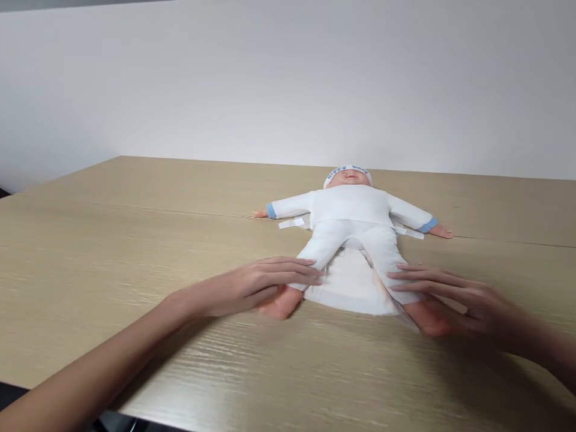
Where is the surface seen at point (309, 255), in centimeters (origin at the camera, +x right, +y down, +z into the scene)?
(3.7, 9.0, 32.8)

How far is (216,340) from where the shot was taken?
0.282 m

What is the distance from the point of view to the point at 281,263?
29.3 cm

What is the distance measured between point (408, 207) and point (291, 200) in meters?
0.262

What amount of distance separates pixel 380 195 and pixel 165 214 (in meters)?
0.557

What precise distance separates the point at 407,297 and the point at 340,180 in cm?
32.8

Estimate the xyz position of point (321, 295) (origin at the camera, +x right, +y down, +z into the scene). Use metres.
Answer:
(0.054, 0.168, 0.300)

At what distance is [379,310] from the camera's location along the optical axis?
266 millimetres

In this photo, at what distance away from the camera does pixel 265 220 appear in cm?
47.5

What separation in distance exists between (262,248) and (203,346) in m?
0.211

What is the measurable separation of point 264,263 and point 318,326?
147 millimetres

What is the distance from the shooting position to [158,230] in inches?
19.63

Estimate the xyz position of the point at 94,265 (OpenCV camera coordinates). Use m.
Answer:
(-0.411, 0.140, 0.438)

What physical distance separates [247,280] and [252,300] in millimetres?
34

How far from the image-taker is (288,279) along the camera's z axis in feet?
0.880

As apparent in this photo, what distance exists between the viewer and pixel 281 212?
0.456 m

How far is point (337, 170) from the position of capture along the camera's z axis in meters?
0.472

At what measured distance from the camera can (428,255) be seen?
0.378 m
